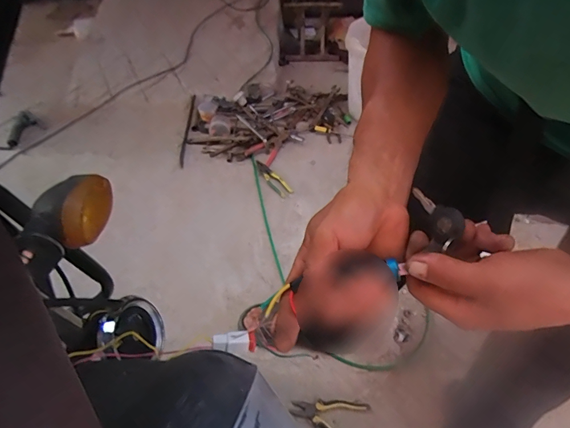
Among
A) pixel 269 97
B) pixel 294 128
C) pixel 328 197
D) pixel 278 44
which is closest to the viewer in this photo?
pixel 328 197

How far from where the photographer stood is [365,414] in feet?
3.061

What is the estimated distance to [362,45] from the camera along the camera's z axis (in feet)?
4.800

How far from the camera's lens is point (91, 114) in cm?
192.5

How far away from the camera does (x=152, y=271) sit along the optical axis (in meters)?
1.298

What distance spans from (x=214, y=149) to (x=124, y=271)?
23.50 inches

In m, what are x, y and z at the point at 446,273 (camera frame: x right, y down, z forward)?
(0.123, 0.045, 0.275)

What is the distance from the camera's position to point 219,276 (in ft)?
3.824

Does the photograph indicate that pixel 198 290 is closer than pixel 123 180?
Yes

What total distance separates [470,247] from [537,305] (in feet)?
0.223

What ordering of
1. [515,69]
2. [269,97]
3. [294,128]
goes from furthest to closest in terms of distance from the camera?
[269,97], [294,128], [515,69]

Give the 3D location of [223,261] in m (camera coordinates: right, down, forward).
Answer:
(-0.195, 0.151, 1.189)

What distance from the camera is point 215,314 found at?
110.7cm

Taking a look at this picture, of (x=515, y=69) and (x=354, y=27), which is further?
(x=354, y=27)

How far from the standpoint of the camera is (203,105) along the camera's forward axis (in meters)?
1.725

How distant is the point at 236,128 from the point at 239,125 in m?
0.041

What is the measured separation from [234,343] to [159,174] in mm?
1284

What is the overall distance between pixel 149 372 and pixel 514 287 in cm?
25.5

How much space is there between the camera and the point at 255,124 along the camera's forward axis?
163.7 cm

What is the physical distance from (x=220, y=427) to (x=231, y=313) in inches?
37.22

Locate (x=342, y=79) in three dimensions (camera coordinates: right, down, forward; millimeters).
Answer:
(305, -718, 1923)

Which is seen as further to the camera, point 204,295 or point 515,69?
point 204,295

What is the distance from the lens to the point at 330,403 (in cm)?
95.6
